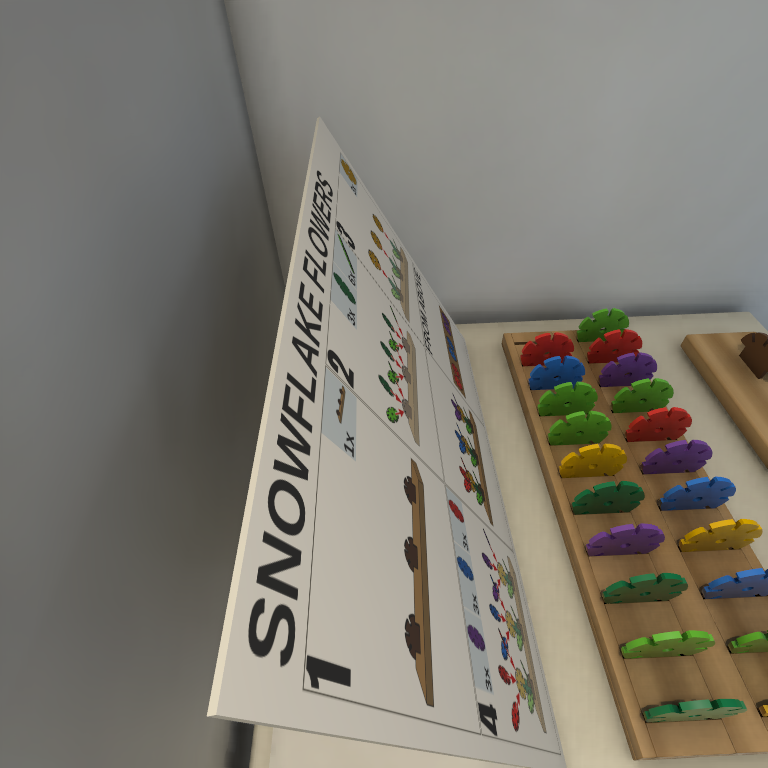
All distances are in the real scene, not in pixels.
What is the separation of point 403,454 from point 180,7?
12.14 inches

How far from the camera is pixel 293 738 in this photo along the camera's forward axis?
31.6 centimetres

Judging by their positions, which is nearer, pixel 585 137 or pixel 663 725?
pixel 663 725

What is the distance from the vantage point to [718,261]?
1.908ft

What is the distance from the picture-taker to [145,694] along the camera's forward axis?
0.702 ft

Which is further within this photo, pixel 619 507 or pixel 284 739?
pixel 619 507

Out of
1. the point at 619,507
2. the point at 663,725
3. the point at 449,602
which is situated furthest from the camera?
the point at 619,507

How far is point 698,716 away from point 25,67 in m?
0.470

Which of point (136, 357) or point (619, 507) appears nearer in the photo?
point (136, 357)

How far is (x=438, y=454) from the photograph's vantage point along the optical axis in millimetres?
321

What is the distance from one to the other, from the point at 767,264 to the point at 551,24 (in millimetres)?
418

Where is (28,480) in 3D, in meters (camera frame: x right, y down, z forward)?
(-0.114, 0.031, 0.149)

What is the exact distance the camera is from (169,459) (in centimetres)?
24.8

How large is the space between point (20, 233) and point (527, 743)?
335mm

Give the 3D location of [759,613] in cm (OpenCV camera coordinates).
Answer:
(28.0, 17.1, 34.8)

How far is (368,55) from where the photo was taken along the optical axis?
41.3cm

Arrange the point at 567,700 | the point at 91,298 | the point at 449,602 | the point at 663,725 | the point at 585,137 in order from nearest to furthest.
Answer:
the point at 91,298
the point at 449,602
the point at 663,725
the point at 567,700
the point at 585,137

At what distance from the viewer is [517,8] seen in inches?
15.47

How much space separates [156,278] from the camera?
0.797ft

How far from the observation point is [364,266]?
341mm

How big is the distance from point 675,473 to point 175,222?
1.503 feet

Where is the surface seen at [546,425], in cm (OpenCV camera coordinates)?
(16.5, 4.2, 47.4)

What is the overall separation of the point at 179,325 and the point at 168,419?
0.184 feet
